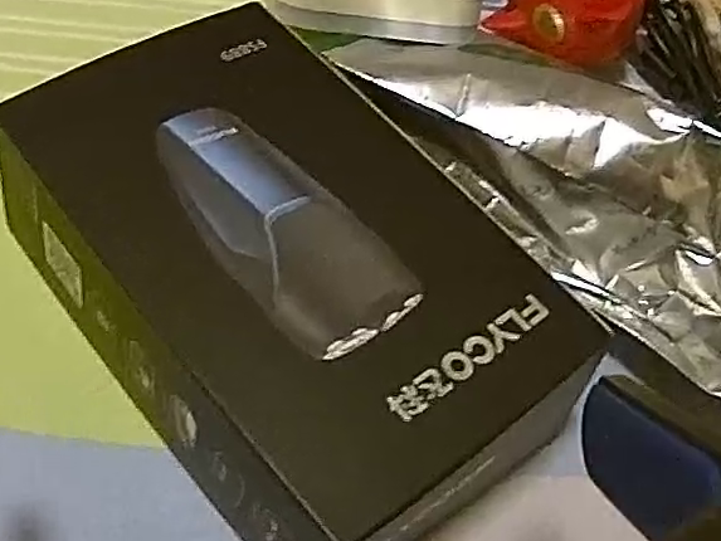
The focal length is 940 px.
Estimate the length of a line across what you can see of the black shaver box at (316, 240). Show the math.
Actual span ~ 8.6 cm
Edges: (125, 388), (424, 158)
Apparent span = sqrt((424 - 125)**2 + (388 - 158)**2) = 377 px
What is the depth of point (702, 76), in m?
0.296
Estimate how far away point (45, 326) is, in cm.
22.8
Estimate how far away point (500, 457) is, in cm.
18.9
